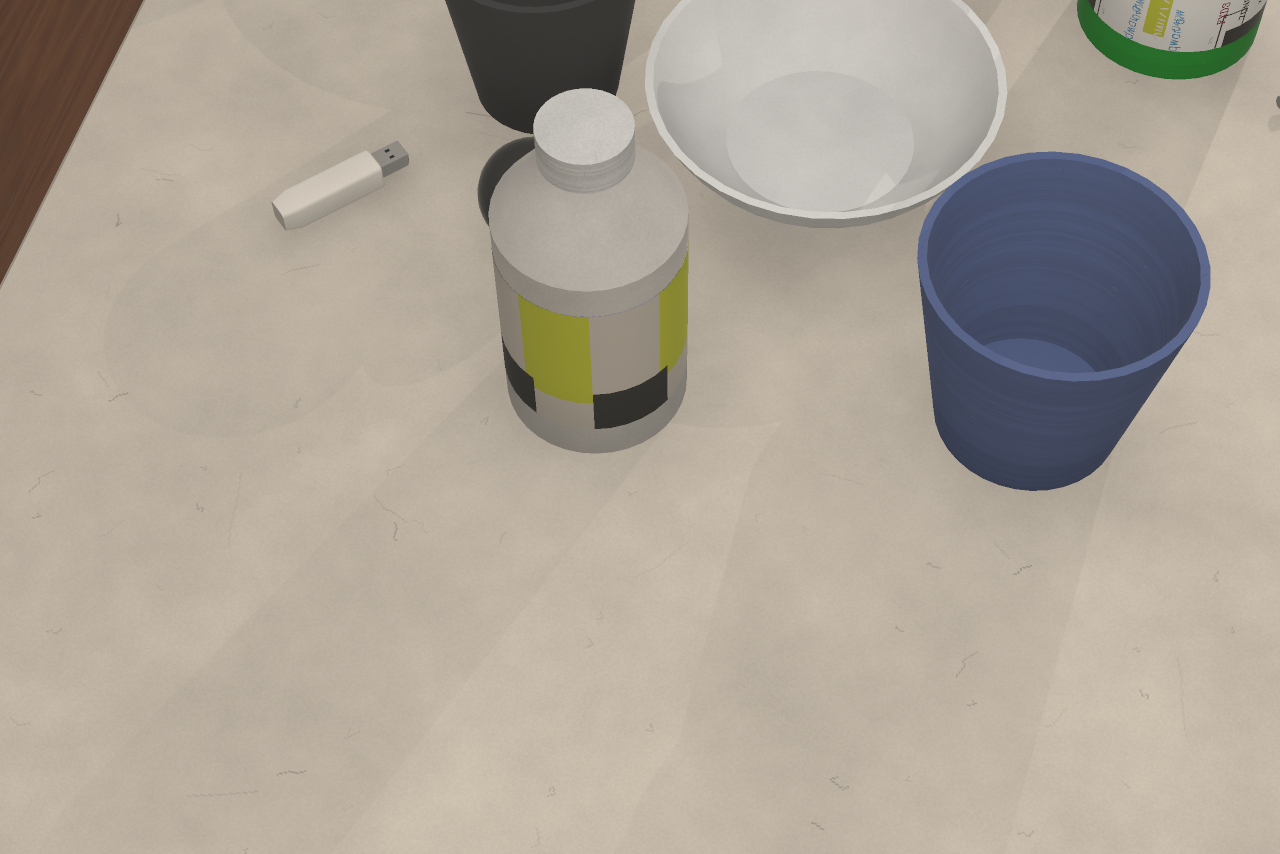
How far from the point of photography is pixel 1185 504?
0.701m

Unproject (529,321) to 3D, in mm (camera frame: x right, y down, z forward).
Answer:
(-35, -33, 664)

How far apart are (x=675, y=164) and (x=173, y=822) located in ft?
0.993

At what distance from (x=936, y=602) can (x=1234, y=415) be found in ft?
0.422

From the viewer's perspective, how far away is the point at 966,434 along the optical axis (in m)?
0.688

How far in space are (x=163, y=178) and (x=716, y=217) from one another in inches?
8.09

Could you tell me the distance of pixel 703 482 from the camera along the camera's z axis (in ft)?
2.323

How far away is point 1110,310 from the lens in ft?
2.321

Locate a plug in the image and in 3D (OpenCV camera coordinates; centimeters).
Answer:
(337, 186), at (-10.9, -8.7, 76.7)

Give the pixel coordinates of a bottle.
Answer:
(591, 278)

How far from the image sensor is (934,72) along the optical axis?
0.788m

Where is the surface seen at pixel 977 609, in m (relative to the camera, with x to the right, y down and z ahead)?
(0.108, 0.059, 0.680)

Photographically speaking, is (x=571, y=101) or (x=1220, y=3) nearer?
(x=571, y=101)

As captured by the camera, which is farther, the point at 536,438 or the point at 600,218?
the point at 536,438

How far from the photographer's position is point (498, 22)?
0.734 meters

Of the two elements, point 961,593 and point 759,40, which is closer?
point 961,593

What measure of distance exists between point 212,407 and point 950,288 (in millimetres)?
254

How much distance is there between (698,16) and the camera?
785mm

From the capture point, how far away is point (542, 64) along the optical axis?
2.470 feet
